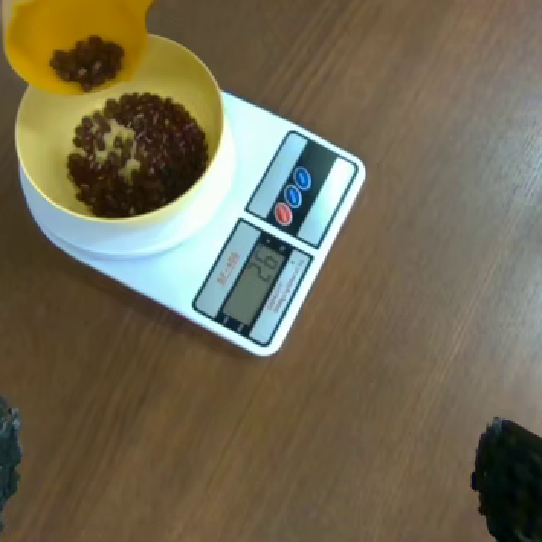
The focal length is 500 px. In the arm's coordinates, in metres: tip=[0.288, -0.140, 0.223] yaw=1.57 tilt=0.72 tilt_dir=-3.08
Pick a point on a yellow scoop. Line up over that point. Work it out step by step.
Yellow scoop: at (49, 20)
Where the gripper would land: (273, 413)
Offset right in the image ≈ -0.097 m
Offset up in the image ≈ 0.170 m
Image right, in the arm's axes = (cos(yaw), sin(yaw)) = (cos(1.57), sin(1.57)) = (0.001, 1.000)
Image up, in the arm's axes = (-sin(yaw), cos(yaw)) = (-1.000, 0.001)
Move = offset right × image right + offset up × image up = -0.097 × (0.001, 1.000) + 0.170 × (-1.000, 0.001) = (-0.170, -0.097) m
Target = tip + move = (0.288, -0.140) + (-0.170, -0.097) = (0.118, -0.237) m
Distance to move = √((-0.170)² + (-0.097)²) = 0.196 m
Lined up already (within 0.02 m)? 0.196 ≥ 0.02, so no
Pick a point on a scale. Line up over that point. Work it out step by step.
Scale: at (229, 266)
Where the gripper would land: (273, 413)
Offset right in the image ≈ -0.028 m
Offset up in the image ≈ 0.092 m
Image right, in the arm's axes = (cos(yaw), sin(yaw)) = (cos(1.57), sin(1.57)) = (0.001, 1.000)
Image up, in the arm's axes = (-sin(yaw), cos(yaw)) = (-1.000, 0.001)
Move = offset right × image right + offset up × image up = -0.028 × (0.001, 1.000) + 0.092 × (-1.000, 0.001) = (-0.092, -0.028) m
Target = tip + move = (0.288, -0.140) + (-0.092, -0.028) = (0.196, -0.168) m
Distance to move = √((-0.092)² + (-0.028)²) = 0.096 m
Lined up already (within 0.02 m)? 0.096 ≥ 0.02, so no
